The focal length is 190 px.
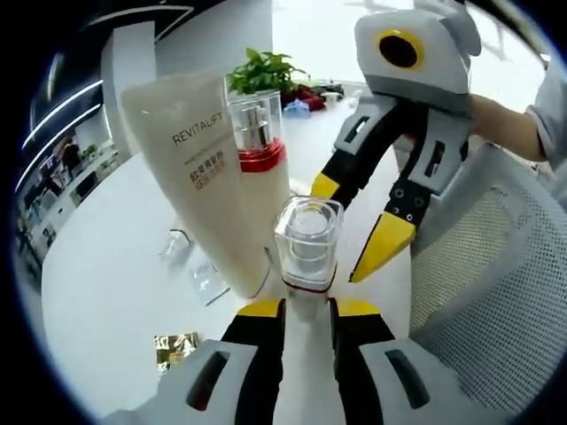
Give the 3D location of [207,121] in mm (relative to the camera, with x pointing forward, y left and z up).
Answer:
(69, 43, 44)

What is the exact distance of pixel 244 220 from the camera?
0.358ft

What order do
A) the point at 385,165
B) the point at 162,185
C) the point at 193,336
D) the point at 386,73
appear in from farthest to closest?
the point at 385,165 > the point at 193,336 > the point at 386,73 > the point at 162,185

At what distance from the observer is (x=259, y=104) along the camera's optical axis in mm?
99

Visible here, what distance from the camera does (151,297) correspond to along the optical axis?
6.34 inches

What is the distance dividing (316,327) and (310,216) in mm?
119

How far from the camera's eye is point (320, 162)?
0.378 meters

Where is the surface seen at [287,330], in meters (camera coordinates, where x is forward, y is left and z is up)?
(0.148, 0.012, -0.102)

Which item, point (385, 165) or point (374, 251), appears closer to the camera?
point (374, 251)

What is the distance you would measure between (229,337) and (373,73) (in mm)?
171

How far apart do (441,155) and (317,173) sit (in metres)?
0.270

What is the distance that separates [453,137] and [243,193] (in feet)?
0.437

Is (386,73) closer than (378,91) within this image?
Yes

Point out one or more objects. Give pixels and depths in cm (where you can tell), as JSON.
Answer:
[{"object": "upright cream tube", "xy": [208, 190], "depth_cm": 7.9}, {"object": "clear-capped jar", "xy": [307, 243]}, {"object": "white bench", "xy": [106, 292]}]

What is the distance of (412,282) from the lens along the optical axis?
0.175 metres

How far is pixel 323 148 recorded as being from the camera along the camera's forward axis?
43.7 centimetres

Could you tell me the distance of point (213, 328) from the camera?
0.146 meters

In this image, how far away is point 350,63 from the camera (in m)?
1.454
